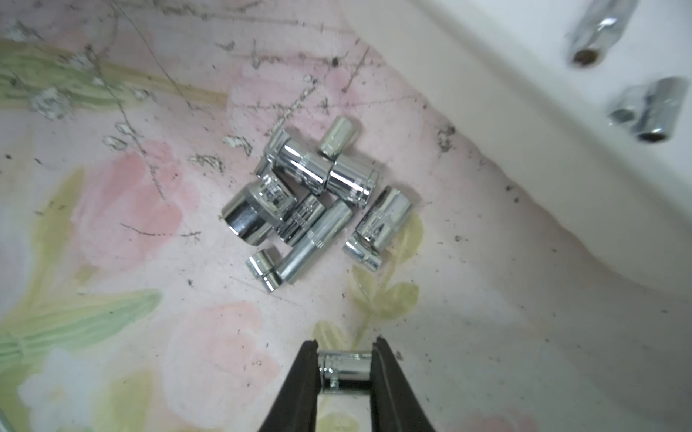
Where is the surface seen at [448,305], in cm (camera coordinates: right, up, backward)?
(5.1, -4.2, -12.6)

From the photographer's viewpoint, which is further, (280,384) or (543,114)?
(280,384)

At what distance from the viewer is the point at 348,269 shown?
0.13 meters

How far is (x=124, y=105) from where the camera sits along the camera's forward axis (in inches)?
5.55

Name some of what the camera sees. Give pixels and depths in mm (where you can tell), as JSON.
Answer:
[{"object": "small chrome socket", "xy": [345, 372], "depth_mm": 86}, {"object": "smooth white storage box", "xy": [528, 109]}]

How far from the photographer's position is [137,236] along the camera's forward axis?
0.14m

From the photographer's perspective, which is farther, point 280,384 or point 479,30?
point 280,384

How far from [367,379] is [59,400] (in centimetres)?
17.3

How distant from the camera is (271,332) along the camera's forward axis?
130mm

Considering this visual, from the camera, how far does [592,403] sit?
0.12 m

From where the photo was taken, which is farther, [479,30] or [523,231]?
[523,231]

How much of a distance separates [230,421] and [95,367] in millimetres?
79

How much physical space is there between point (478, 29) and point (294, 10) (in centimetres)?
11.8

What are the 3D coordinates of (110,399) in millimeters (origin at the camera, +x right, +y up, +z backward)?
(-125, -91, -130)

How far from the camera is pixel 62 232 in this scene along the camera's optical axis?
0.14 metres

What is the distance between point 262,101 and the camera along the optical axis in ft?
0.45

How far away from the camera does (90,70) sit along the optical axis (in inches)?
5.63

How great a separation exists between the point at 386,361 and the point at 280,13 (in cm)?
17.0
